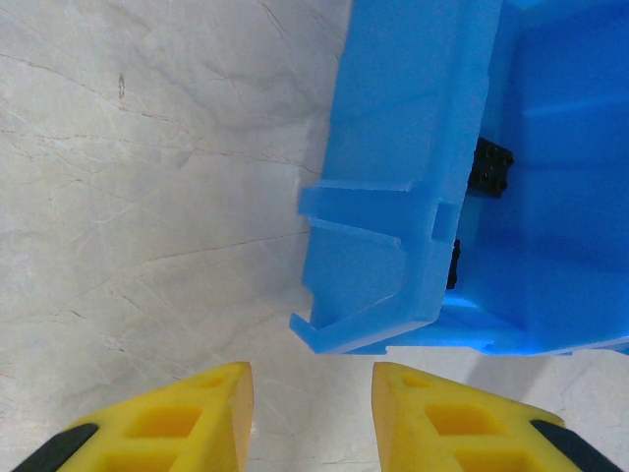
The camera's distance to the point at x=362, y=230 comes out to 0.15 meters.
Of the point at x=390, y=235 and the point at x=99, y=379, the lower depth value goes to the point at x=390, y=235.
From the lens, the point at x=457, y=193 is about 0.12 meters away.
From the viewpoint of this photo, the point at x=596, y=64 is 0.22 meters away.
Looking at the point at x=81, y=143 and the point at x=438, y=138, what sits nearer the lens is the point at x=438, y=138.
Going straight from the point at x=457, y=193 to the point at x=81, y=143 covers 0.16 meters.
